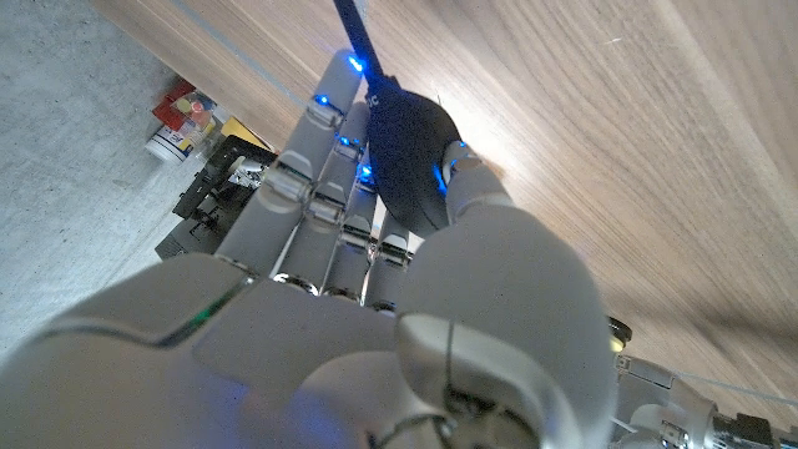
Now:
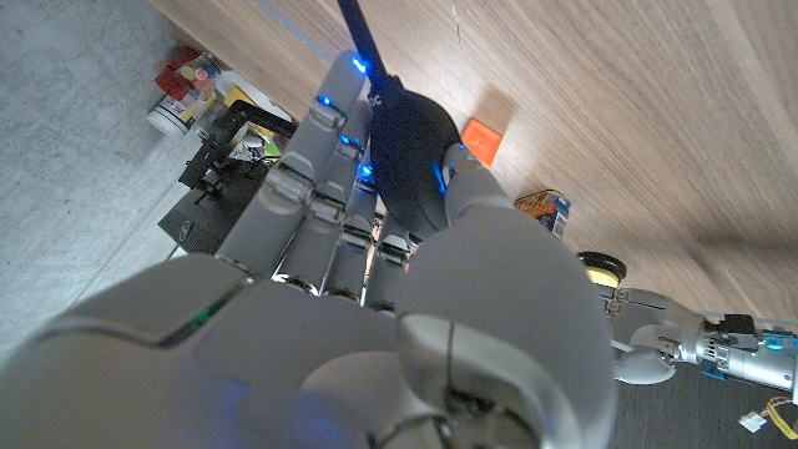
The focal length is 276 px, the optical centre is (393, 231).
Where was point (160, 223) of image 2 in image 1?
[157, 249]
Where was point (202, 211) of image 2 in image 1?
[197, 241]
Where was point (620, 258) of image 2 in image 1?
[624, 322]
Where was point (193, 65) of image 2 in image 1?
[190, 98]
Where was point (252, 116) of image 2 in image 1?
[244, 152]
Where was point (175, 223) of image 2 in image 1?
[170, 251]
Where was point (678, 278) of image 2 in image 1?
[690, 350]
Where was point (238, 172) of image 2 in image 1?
[235, 199]
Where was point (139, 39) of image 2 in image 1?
[135, 74]
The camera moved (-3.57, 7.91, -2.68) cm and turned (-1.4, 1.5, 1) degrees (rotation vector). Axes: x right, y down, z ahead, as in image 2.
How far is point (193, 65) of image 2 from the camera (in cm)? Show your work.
In image 1: (190, 98)
Lens distortion: small, but non-square pixels can throw off triangulation
Estimated depth ≈ 79.4 cm
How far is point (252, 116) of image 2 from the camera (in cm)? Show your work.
In image 1: (244, 152)
Lens distortion: small, but non-square pixels can throw off triangulation
Estimated depth ≈ 72.7 cm
